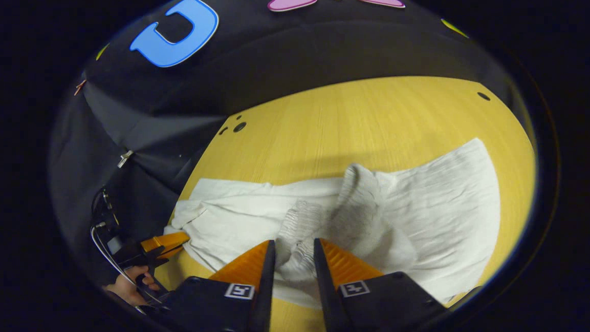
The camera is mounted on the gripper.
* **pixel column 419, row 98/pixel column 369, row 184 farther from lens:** Pixel column 419, row 98
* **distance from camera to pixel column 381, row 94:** 34.8 centimeters
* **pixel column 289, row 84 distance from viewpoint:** 46.0 centimeters
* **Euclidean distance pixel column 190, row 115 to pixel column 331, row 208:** 67.0 centimeters
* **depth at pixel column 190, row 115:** 55.3 centimeters
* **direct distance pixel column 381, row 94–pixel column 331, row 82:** 17.2 centimeters
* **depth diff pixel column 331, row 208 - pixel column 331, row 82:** -25.0 centimeters
